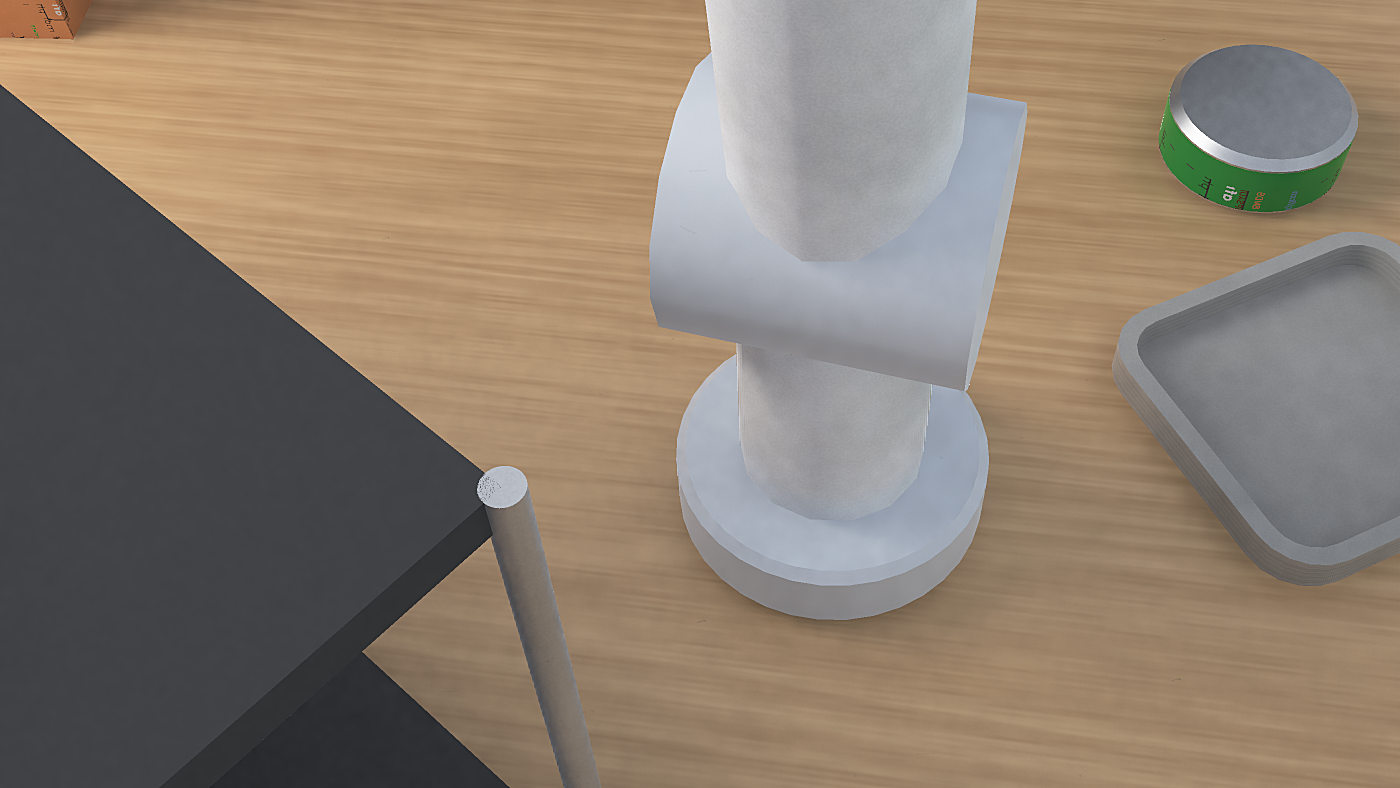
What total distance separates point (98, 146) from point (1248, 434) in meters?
0.57

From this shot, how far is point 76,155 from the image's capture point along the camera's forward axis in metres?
0.40

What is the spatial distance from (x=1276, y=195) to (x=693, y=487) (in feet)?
1.02

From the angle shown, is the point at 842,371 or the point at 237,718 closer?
the point at 237,718

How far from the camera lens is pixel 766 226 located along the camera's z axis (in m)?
0.46

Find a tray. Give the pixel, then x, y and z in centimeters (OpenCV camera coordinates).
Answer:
[1283,403], at (24.7, 0.4, 65.3)

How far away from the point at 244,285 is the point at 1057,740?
1.144 feet

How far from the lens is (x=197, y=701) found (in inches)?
12.15

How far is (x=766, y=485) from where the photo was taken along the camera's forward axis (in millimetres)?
593

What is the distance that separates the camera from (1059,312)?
0.69 metres

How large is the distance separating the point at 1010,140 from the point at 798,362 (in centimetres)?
10.4

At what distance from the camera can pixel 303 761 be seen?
56.5 centimetres

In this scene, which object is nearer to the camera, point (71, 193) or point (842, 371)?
point (71, 193)

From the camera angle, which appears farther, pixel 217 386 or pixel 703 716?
pixel 703 716

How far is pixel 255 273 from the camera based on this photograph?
726mm

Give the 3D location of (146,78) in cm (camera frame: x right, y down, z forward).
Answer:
(-29.1, -16.6, 81.1)

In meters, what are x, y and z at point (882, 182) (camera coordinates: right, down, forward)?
(0.051, -0.059, 0.432)

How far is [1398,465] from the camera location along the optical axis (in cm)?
63.2
